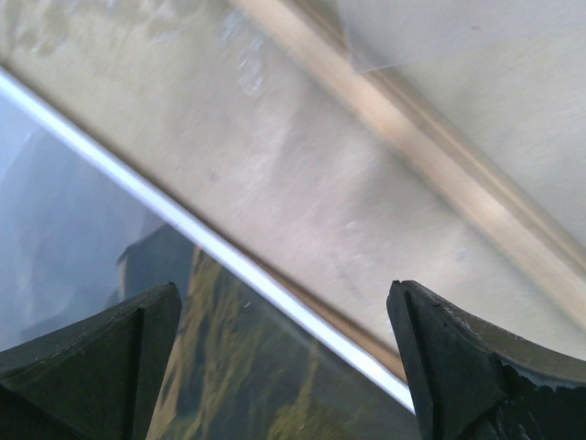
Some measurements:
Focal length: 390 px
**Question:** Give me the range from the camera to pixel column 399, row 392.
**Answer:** About 8.6in from the camera.

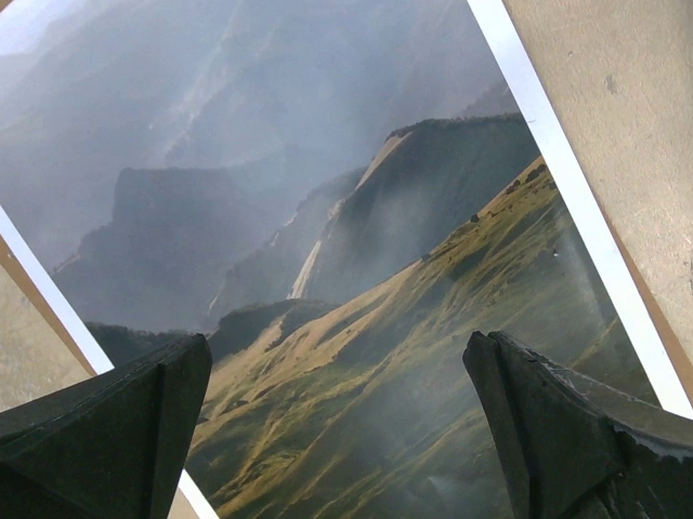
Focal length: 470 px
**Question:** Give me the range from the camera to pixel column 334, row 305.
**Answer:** About 9.8in from the camera.

